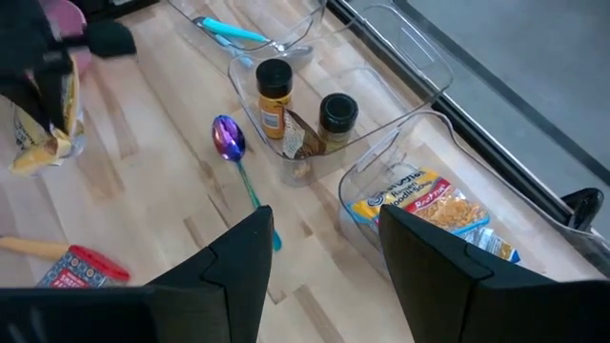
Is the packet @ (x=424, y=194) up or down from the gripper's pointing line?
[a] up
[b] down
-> b
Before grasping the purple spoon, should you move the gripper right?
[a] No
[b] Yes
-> a
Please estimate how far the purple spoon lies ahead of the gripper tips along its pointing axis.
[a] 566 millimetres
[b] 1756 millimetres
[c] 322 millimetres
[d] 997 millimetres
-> c
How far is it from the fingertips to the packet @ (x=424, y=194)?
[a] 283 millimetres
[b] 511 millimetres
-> a
